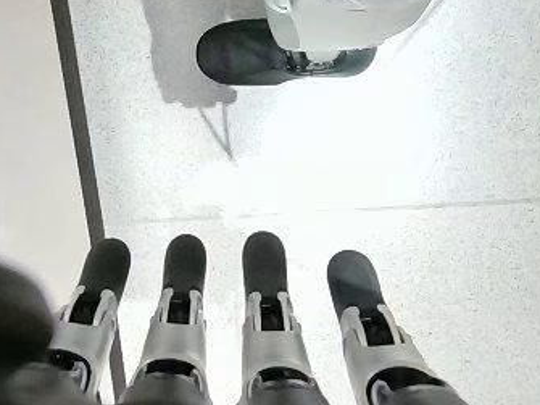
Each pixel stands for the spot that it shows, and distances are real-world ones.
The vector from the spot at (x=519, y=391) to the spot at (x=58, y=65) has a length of 64.5 cm.
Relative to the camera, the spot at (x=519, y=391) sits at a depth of 62.2 cm.
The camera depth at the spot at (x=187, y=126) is 56.3 cm.
